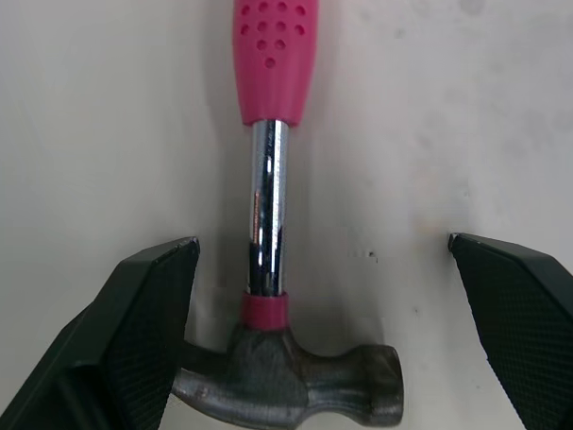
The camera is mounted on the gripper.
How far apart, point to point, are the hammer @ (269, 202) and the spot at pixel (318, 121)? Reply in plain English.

I get 1.2 in.

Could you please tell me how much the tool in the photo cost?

Sorry, the photo can't tell me its price.

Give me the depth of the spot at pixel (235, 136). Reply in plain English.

Around 4.2 in.

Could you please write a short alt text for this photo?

Pink-handled hammer between two dark gripper fingers

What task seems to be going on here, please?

Apparently, picking up or placing a hammer

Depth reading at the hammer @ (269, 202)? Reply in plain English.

Approximately 3.7 in.

